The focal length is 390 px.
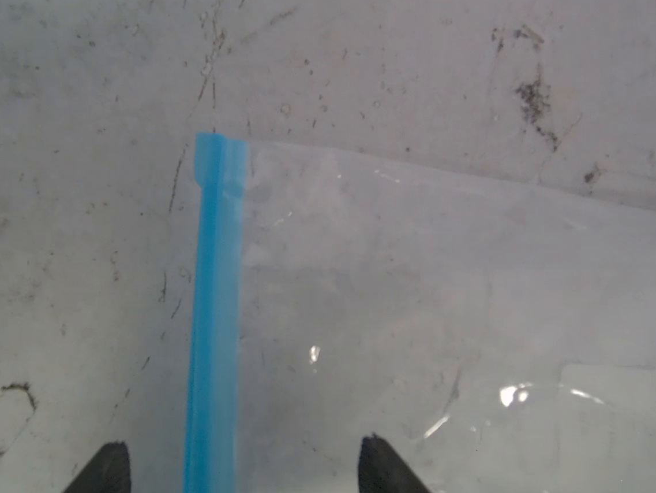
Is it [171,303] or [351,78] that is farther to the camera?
[351,78]

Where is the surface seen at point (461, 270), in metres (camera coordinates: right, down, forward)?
(0.045, 0.008, 0.154)

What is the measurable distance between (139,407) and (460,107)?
0.494ft

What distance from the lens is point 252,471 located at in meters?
0.122

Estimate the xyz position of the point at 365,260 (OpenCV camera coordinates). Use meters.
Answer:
(0.011, 0.004, 0.141)

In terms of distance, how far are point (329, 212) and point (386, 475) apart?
0.077m

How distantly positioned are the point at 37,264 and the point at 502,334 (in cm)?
15.9

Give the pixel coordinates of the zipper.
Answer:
(213, 322)

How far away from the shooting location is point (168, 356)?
0.115 meters

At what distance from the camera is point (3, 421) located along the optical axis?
0.317 feet

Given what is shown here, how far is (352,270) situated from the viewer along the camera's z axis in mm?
139

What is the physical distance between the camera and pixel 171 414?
11.4 centimetres

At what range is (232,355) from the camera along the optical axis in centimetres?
12.2

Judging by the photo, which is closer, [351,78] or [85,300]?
[85,300]

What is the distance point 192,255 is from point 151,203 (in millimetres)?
21

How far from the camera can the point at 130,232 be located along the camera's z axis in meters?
0.113

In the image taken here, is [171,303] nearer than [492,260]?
Yes

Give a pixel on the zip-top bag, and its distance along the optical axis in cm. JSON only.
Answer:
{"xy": [474, 292], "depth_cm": 15.4}

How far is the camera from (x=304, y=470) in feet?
0.420
